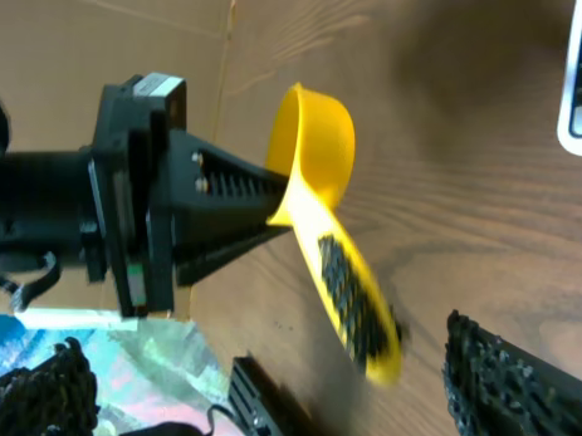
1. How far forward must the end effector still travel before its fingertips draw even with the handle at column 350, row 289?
About 0.017 meters.
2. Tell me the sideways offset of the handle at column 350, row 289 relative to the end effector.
Right 0.025 meters.
